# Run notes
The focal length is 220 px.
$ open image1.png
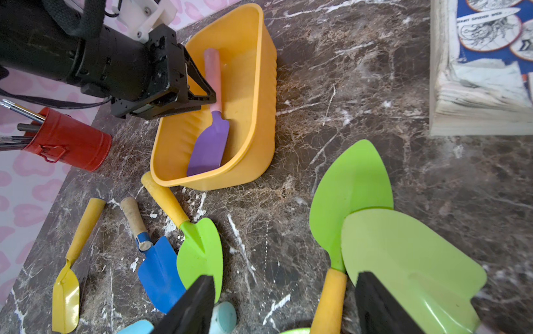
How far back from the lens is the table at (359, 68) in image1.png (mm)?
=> about 255 mm
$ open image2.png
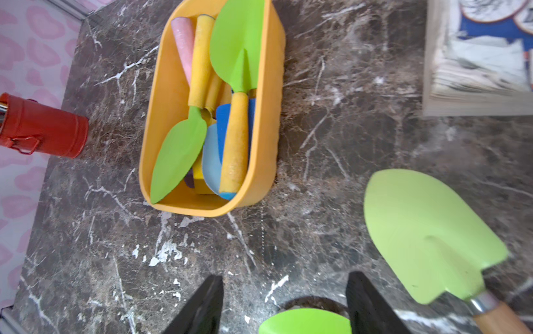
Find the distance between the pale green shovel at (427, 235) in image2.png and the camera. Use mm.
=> about 167 mm
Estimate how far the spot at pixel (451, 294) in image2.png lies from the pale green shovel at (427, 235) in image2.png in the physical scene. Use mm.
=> about 40 mm
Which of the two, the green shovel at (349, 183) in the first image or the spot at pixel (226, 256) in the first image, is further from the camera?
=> the spot at pixel (226, 256) in the first image
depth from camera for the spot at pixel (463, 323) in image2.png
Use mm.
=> about 154 mm
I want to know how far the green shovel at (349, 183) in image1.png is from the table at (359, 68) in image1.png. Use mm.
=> about 141 mm
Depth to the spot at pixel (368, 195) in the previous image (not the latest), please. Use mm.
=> about 195 mm
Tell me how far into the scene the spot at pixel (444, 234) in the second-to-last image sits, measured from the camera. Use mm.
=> about 164 mm
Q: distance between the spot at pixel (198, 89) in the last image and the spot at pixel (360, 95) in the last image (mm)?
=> about 185 mm
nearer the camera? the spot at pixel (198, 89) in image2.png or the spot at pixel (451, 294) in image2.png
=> the spot at pixel (451, 294) in image2.png
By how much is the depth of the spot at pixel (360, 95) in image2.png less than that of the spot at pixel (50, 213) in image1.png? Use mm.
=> 360 mm
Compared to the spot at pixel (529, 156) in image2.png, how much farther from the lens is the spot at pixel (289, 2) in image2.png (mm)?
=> about 133 mm
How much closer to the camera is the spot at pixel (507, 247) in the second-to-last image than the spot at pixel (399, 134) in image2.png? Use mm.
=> 49 mm
